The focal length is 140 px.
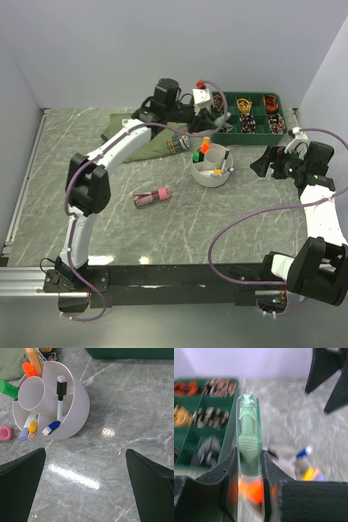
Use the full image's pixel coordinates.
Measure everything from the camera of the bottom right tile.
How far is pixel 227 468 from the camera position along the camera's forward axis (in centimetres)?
9.1

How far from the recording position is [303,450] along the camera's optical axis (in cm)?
28.5

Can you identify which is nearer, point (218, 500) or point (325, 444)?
point (218, 500)

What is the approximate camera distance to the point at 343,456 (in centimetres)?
39.3

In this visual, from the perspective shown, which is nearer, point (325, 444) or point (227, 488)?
point (227, 488)

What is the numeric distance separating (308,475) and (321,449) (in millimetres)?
166

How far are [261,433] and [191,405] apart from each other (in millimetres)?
259

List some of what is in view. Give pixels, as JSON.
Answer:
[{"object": "clear green cap", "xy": [248, 438]}]

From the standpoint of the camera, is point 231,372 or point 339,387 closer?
point 339,387

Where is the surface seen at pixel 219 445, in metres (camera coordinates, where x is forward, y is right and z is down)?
(0.351, -0.103, 0.027)

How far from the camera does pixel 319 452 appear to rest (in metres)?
0.402

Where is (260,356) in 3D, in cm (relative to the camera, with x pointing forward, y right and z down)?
(51.3, -0.2, -28.5)

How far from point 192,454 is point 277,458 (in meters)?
0.245

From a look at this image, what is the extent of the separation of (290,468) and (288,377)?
16.14 inches

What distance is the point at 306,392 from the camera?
32.0cm

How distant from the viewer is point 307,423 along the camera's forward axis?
0.452 m

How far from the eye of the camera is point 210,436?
0.425m
